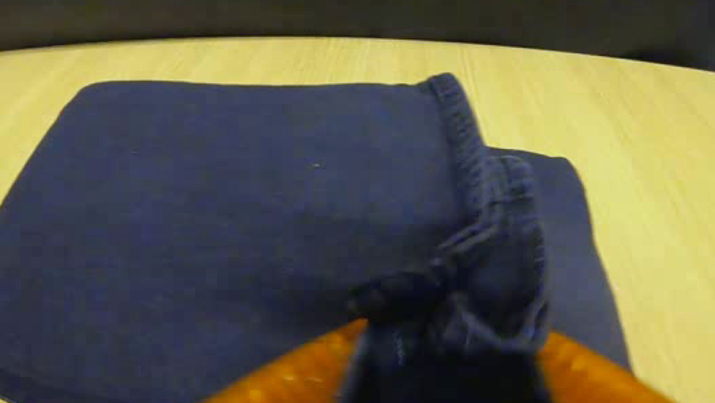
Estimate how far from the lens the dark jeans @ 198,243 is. 226 millimeters
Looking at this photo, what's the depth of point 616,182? 265 millimeters
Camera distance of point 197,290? 205 millimeters
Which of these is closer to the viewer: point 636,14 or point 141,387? point 141,387
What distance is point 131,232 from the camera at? 228 millimeters
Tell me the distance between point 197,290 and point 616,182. 274 millimeters
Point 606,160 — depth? 279 millimeters
